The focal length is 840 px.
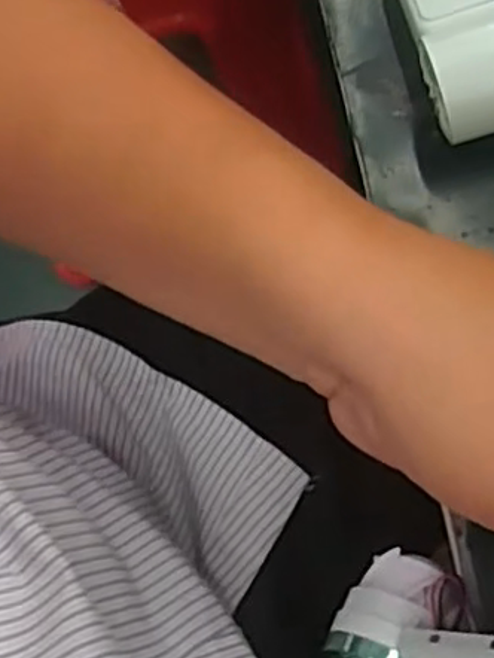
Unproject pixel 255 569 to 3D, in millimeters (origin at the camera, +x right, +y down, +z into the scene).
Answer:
(5, 104, 393)

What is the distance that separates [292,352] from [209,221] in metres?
0.039

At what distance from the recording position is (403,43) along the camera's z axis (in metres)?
0.302

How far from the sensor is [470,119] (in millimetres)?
270

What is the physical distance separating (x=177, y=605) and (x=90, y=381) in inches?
5.34

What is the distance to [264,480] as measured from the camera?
1.342ft

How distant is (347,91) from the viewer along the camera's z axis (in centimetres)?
30.5

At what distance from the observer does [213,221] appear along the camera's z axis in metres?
0.202

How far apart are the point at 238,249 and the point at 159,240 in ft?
0.094

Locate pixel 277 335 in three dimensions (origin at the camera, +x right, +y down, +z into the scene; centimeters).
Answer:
(0.8, 0.1, 21.2)

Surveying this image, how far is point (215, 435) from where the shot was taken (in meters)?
0.416

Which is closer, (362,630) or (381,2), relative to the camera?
(362,630)

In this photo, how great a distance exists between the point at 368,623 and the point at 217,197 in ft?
0.449

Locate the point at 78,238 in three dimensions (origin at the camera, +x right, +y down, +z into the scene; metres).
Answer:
(-0.047, -0.026, 0.241)

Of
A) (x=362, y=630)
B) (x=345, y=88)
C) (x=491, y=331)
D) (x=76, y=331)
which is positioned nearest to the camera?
(x=491, y=331)

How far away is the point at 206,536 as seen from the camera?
402 mm

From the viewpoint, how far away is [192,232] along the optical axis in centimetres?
20.9

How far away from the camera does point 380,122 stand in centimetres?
30.0

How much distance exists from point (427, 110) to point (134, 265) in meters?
0.132

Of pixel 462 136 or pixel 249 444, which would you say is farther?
pixel 249 444

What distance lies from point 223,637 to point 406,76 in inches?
8.43

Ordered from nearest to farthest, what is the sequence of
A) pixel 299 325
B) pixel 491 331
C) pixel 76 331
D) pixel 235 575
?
pixel 491 331, pixel 299 325, pixel 235 575, pixel 76 331

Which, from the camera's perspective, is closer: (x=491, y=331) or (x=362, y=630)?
(x=491, y=331)
